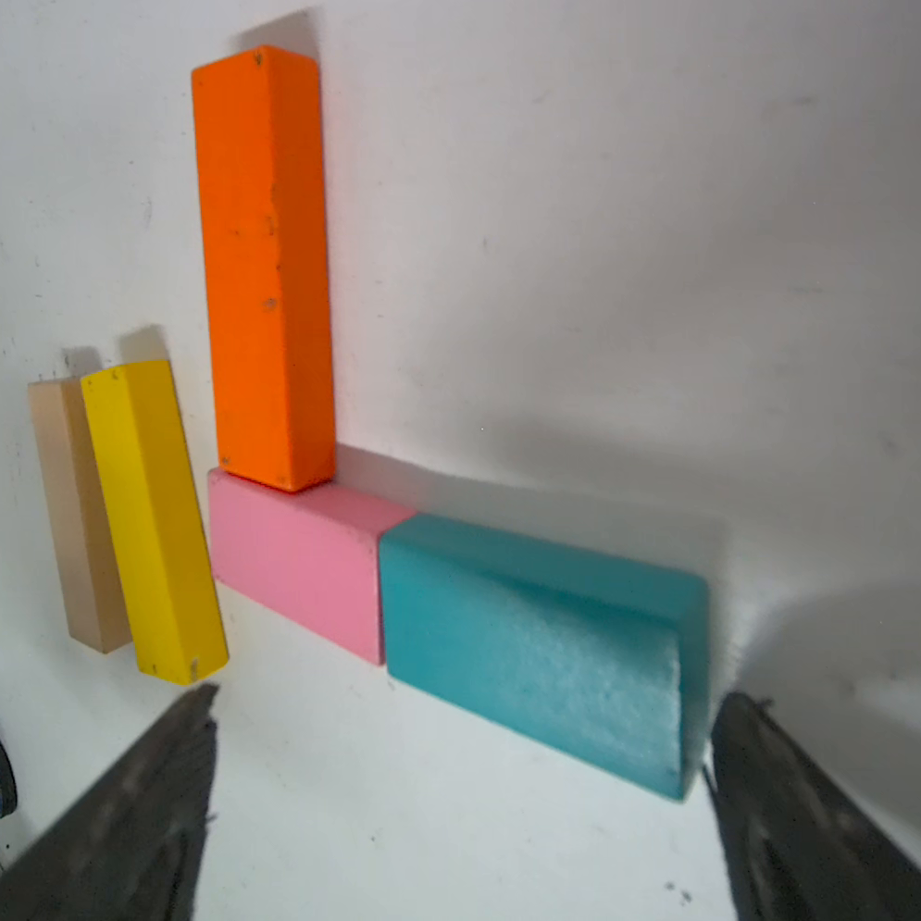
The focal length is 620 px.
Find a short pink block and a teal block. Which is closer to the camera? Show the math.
Short pink block: at (294, 547), depth ≈ 13.5 cm
Teal block: at (548, 636), depth ≈ 10.2 cm
Comparison: 10.2 < 13.5
Closer to the camera: teal block
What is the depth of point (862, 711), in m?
0.09
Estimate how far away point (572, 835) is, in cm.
12.1
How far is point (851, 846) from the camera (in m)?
0.07
